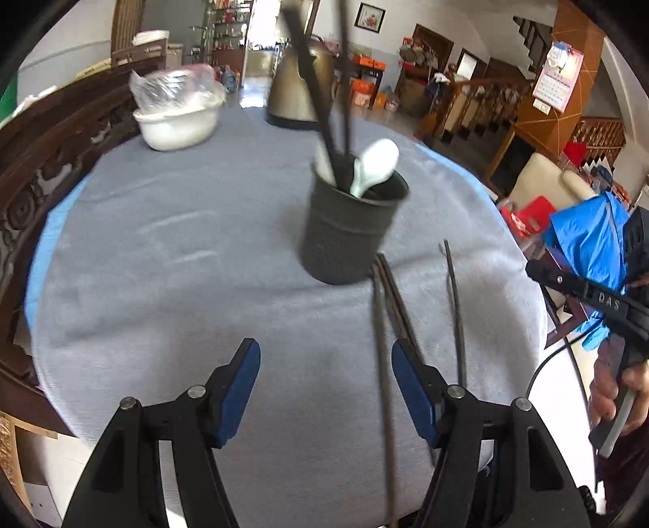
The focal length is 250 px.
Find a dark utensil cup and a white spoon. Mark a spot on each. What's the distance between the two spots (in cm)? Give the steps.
Dark utensil cup: pixel (345, 230), depth ≈ 17.1 cm
White spoon: pixel (375, 165), depth ≈ 19.1 cm
Offset across the image ≈ 6.7 cm
Depth offset = 19.1 − 17.1 = 2.0 cm
Straight-line distance = √(offset across the image² + depth offset²) = √(6.7² + 2.0²) = 7.0 cm
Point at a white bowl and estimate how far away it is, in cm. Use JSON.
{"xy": [165, 130], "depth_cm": 30.3}
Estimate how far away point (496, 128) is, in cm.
238.7
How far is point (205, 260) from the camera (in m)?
0.222
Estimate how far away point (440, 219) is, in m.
0.360
